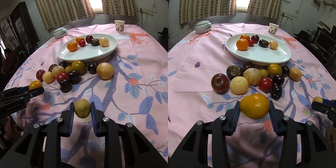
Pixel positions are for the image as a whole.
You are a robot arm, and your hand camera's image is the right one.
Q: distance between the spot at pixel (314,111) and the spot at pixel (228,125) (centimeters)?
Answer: Approx. 21.0 centimeters
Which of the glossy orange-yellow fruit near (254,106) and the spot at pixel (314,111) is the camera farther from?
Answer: The spot at pixel (314,111)
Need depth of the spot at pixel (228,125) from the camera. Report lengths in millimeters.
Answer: Approx. 72 millimeters
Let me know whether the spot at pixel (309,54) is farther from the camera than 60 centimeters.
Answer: Nope
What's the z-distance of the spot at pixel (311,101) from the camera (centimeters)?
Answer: Approx. 18.1 centimeters
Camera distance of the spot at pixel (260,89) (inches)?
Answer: Approx. 7.0 inches
